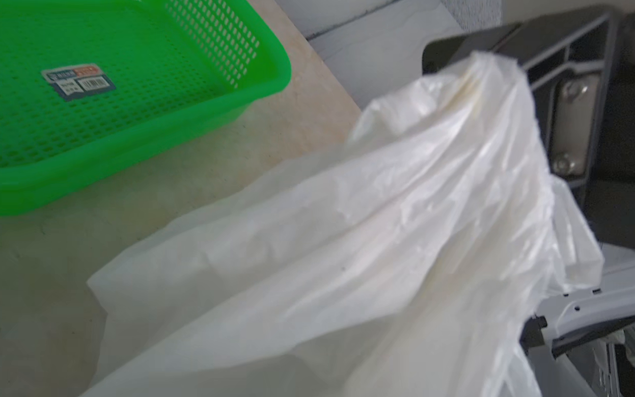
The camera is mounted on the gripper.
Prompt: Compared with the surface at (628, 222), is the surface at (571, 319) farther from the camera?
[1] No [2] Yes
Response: 2

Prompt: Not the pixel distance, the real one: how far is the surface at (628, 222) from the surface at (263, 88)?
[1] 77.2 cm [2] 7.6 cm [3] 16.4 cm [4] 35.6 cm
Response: 4

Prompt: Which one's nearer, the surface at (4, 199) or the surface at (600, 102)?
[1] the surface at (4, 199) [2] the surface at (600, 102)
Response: 2

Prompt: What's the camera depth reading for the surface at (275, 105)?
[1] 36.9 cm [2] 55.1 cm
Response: 2

